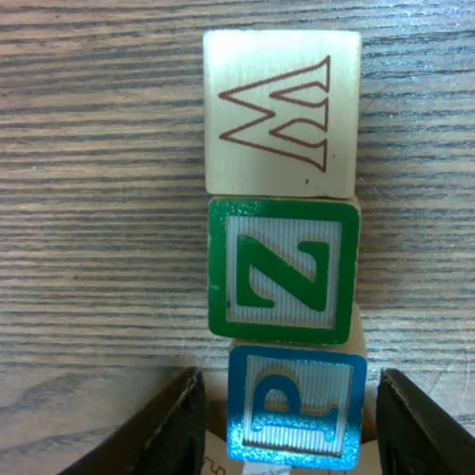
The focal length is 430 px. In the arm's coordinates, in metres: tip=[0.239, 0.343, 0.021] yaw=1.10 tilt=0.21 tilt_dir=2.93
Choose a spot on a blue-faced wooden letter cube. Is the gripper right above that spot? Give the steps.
Blue-faced wooden letter cube: at (297, 387)
Where the gripper would land: (288, 392)
Gap right in the image: about 0.002 m
Gap up in the image: about 0.002 m
Image right, in the arm's axes = (cos(yaw), sin(yaw)) = (cos(1.10), sin(1.10)) = (0.454, 0.891)
Image up, in the arm's axes = (-sin(yaw), cos(yaw)) = (-0.891, 0.454)
Move = gap right * image right + gap up * image up = 0.002 * (0.454, 0.891) + 0.002 * (-0.891, 0.454) = (-0.001, 0.003) m
Goal = tip + move = (0.239, 0.343) + (-0.001, 0.003) = (0.238, 0.346) m
Length of the move = sqrt((-0.001)^2 + 0.003^2) = 0.003 m
Lined up (within 0.02 m)? 0.003 < 0.02, so yes
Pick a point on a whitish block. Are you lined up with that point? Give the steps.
Whitish block: at (283, 74)
Where the gripper would land: (288, 392)
Gap right in the image: about -0.001 m
Gap up in the image: about 0.066 m
Image right, in the arm's axes = (cos(yaw), sin(yaw)) = (cos(1.10), sin(1.10)) = (0.454, 0.891)
Image up, in the arm's axes = (-sin(yaw), cos(yaw)) = (-0.891, 0.454)
Move = gap right * image right + gap up * image up = -0.001 * (0.454, 0.891) + 0.066 * (-0.891, 0.454) = (-0.059, 0.029) m
Goal = tip + move = (0.239, 0.343) + (-0.059, 0.029) = (0.180, 0.372) m
Length of the move = sqrt((-0.059)^2 + 0.029^2) = 0.066 m
Lined up (within 0.02 m)? 0.066 >= 0.02, so no
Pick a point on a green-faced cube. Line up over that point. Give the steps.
Green-faced cube: at (283, 242)
Where the gripper would land: (288, 392)
Gap right in the image: about -0.001 m
Gap up in the image: about 0.034 m
Image right, in the arm's axes = (cos(yaw), sin(yaw)) = (cos(1.10), sin(1.10)) = (0.454, 0.891)
Image up, in the arm's axes = (-sin(yaw), cos(yaw)) = (-0.891, 0.454)
Move = gap right * image right + gap up * image up = -0.001 * (0.454, 0.891) + 0.034 * (-0.891, 0.454) = (-0.031, 0.015) m
Goal = tip + move = (0.239, 0.343) + (-0.031, 0.015) = (0.208, 0.358) m
Length of the move = sqrt((-0.031)^2 + 0.015^2) = 0.034 m
Lined up to begin with (within 0.02 m)? 0.034 >= 0.02, so no
